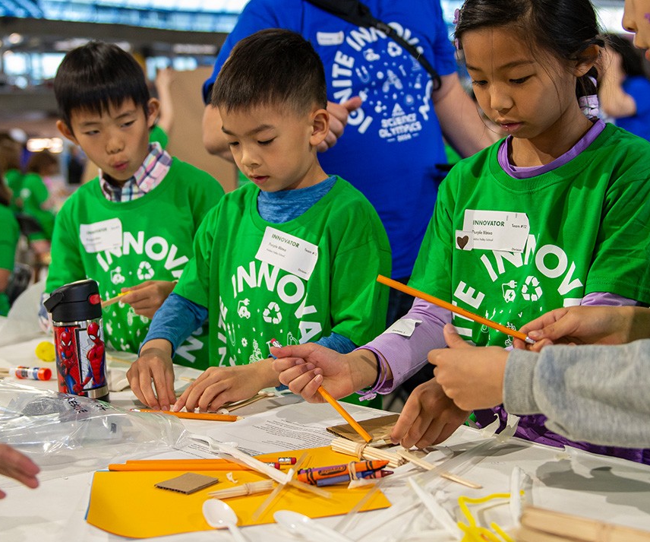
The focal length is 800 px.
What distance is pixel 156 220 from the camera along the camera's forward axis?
2055 mm

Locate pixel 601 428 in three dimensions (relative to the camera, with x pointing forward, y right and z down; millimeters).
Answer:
(849, 298, 170)

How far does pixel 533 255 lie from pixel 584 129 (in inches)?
9.9

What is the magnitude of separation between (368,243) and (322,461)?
1.88 feet

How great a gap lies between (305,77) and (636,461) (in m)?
0.98

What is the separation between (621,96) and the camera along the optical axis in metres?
3.74

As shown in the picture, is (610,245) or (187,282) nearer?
(610,245)

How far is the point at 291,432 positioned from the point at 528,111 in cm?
66

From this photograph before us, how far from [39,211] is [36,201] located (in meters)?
0.12

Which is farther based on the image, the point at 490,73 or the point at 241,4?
the point at 241,4

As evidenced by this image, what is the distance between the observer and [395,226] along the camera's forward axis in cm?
205

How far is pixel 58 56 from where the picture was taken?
1764 centimetres

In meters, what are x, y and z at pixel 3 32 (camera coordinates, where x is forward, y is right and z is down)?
(13.61, -5.42, -4.03)

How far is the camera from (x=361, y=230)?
163 cm

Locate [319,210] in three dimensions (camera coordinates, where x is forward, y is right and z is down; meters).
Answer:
(1.66, -0.01, -0.13)

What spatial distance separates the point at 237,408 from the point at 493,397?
639 millimetres

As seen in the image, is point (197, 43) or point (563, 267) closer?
point (563, 267)

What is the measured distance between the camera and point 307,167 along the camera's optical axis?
1.70 meters

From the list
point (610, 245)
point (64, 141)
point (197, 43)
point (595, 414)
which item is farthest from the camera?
point (64, 141)

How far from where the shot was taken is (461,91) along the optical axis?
7.30 ft

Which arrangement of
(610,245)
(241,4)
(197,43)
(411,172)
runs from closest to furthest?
1. (610,245)
2. (411,172)
3. (197,43)
4. (241,4)

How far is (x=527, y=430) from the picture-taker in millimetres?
1333

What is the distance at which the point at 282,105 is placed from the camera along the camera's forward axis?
5.30 ft
